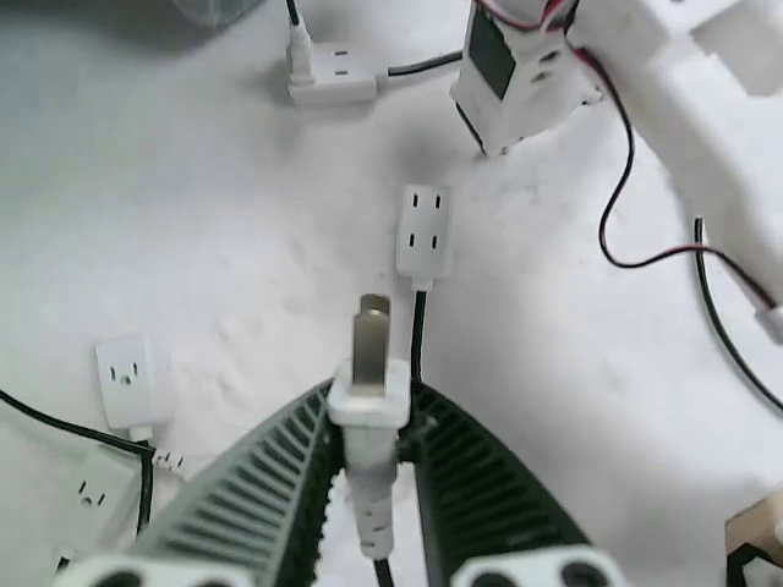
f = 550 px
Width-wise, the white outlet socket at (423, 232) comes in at 28 mm.
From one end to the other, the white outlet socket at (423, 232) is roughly 57 mm.
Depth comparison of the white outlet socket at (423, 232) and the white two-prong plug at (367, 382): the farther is the white outlet socket.
